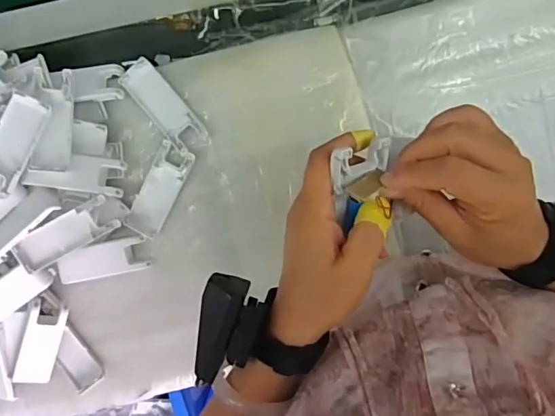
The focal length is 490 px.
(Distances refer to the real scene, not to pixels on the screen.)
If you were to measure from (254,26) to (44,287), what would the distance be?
35.9 cm

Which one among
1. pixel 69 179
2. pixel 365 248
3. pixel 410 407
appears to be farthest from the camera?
pixel 69 179

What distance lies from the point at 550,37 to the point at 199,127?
37.6 centimetres

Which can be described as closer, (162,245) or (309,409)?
(309,409)

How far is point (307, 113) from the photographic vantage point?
1.683 feet

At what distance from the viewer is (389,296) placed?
442 millimetres

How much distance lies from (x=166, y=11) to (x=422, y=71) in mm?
278

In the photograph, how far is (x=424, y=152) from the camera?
30.5 cm

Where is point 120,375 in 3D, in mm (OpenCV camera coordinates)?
(-181, 194, 566)

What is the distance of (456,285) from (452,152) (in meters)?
0.103

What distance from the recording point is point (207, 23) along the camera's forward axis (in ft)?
1.705

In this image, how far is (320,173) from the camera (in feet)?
1.031

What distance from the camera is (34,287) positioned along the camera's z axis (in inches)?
20.54

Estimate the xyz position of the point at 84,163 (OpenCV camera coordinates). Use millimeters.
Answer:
(-199, -46, 506)

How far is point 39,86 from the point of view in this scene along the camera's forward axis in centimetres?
49.0

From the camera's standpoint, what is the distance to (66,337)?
21.58 inches

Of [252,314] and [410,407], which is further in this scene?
[252,314]

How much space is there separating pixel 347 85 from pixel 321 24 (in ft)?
0.227

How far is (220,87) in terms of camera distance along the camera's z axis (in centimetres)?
51.9

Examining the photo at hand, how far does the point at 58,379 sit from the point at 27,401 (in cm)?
4.5

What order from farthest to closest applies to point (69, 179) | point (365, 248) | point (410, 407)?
point (69, 179), point (365, 248), point (410, 407)

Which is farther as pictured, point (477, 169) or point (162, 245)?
point (162, 245)

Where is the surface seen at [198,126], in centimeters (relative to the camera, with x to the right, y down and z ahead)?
(-8.4, -8.7, 51.9)
